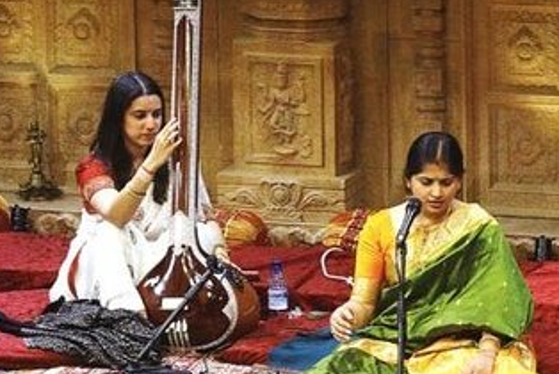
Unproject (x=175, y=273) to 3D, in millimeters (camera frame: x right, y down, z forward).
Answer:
(-385, 319, 13135)

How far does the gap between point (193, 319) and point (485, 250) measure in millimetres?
1280

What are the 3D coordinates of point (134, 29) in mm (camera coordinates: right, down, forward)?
(-622, -675, 15212)

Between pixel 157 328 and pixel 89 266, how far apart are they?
0.40 metres

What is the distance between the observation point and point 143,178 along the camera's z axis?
1292 centimetres

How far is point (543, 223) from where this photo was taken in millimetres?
14702

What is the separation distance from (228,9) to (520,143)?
1378 millimetres

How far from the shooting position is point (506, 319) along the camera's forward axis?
483 inches

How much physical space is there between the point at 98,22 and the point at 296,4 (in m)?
1.01

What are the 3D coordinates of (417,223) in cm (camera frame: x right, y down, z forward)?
(48, 13, 1244)

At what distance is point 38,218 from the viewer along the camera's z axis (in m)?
15.2

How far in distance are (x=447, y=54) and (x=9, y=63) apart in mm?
1988

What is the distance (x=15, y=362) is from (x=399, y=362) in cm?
163

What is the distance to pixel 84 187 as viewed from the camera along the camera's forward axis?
43.4 ft

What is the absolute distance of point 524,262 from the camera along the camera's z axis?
567 inches

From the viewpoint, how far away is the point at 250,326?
13249mm

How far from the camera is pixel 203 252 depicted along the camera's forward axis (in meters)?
13.2

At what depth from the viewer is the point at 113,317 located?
1307 centimetres
